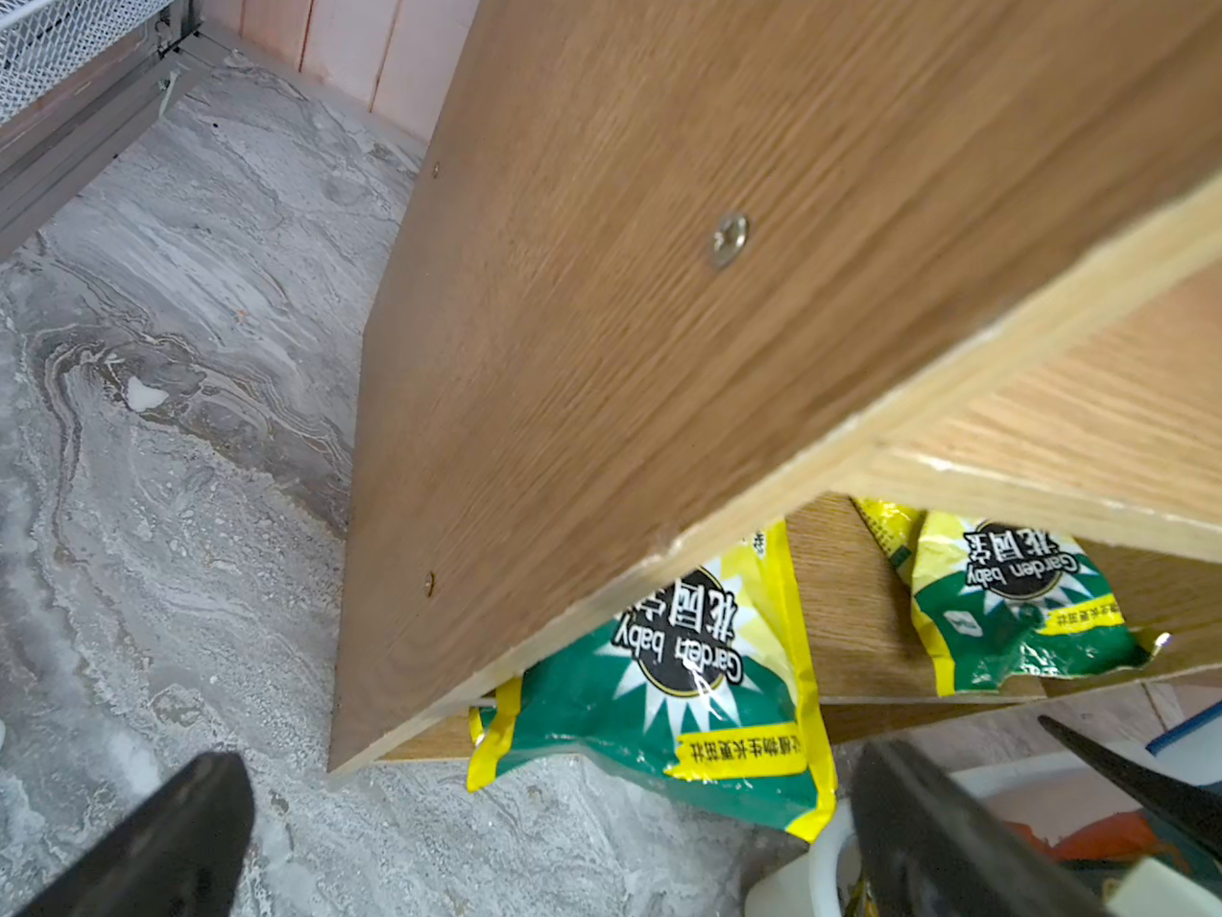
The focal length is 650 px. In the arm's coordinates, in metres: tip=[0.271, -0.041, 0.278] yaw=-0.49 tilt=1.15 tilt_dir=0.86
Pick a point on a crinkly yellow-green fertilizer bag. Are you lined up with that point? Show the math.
Crinkly yellow-green fertilizer bag: at (680, 694)
Spot straight below the gripper: (294, 859)
Offset right in the picture ≈ 0.076 m
Offset up in the picture ≈ 0.032 m
Picture right, in the arm's axes = (cos(yaw), sin(yaw)) = (cos(-0.49), sin(-0.49)) = (0.882, -0.471)
Picture up, in the arm's axes = (-sin(yaw), cos(yaw)) = (0.471, 0.882)
Move = offset right × picture right + offset up × picture up = 0.076 × (0.882, -0.471) + 0.032 × (0.471, 0.882) = (0.082, -0.008) m
Goal = tip + move = (0.271, -0.041) + (0.082, -0.008) = (0.353, -0.049) m
Distance to move = √(0.082² + (-0.008)²) = 0.082 m
Lined up (within 0.02 m)? 0.082 ≥ 0.02, so no
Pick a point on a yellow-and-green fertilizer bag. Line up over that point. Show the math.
Yellow-and-green fertilizer bag: at (1013, 594)
Spot straight below the gripper: (294, 859)
Offset right in the picture ≈ 0.242 m
Offset up in the picture ≈ 0.084 m
Picture right, in the arm's axes = (cos(yaw), sin(yaw)) = (cos(-0.49), sin(-0.49)) = (0.882, -0.471)
Picture up, in the arm's axes = (-sin(yaw), cos(yaw)) = (0.471, 0.882)
Move = offset right × picture right + offset up × picture up = 0.242 × (0.882, -0.471) + 0.084 × (0.471, 0.882) = (0.253, -0.040) m
Goal = tip + move = (0.271, -0.041) + (0.253, -0.040) = (0.524, -0.081) m
Distance to move = √(0.253² + (-0.040)²) = 0.256 m
Lined up before the move (within 0.02 m)? 0.256 ≥ 0.02, so no
